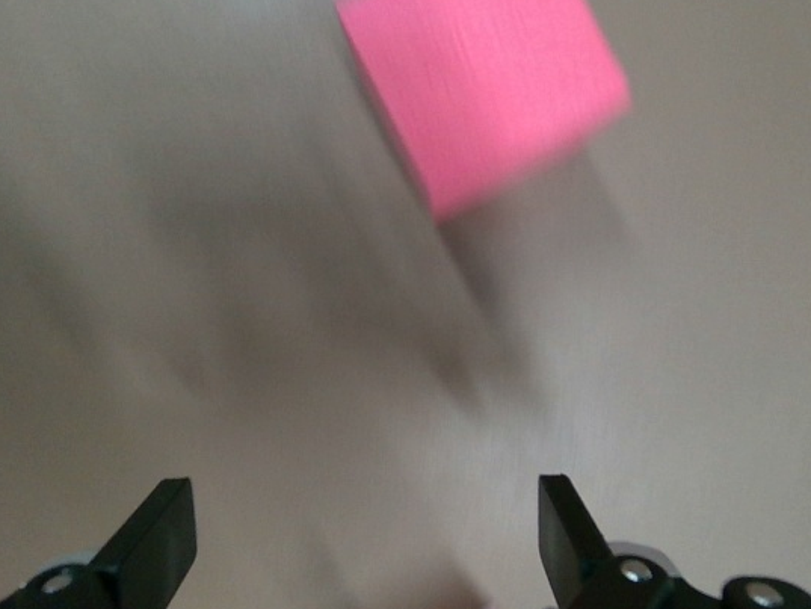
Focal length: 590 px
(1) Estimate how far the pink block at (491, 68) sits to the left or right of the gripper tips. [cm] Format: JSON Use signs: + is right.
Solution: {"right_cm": 3.3}
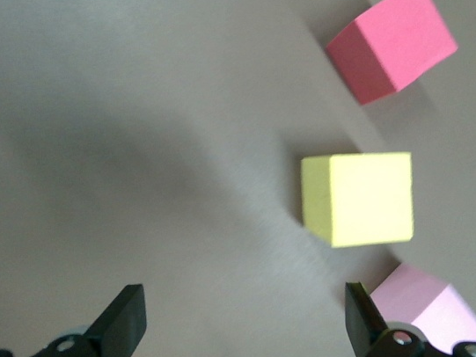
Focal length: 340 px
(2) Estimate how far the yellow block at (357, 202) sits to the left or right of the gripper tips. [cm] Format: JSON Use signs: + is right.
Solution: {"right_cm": 7.0}
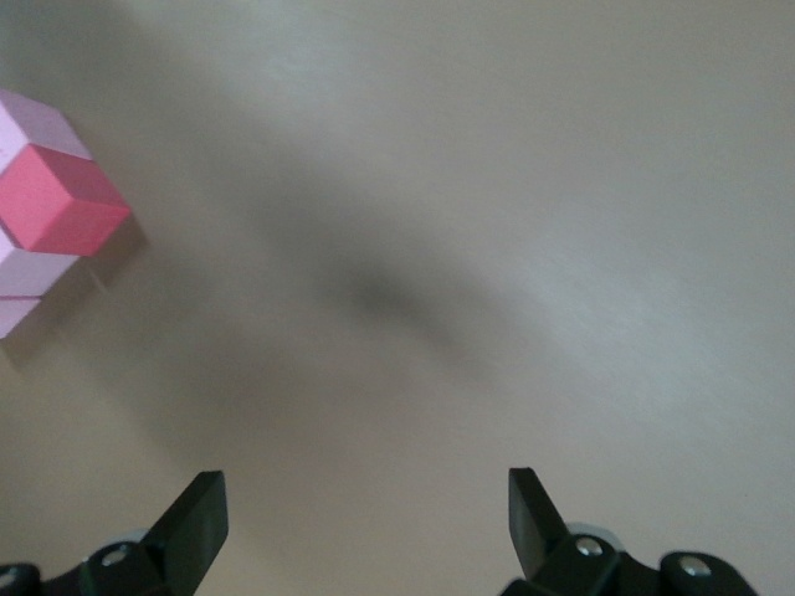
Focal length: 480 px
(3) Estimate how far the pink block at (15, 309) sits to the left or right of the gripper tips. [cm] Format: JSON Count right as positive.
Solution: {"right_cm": -33.0}
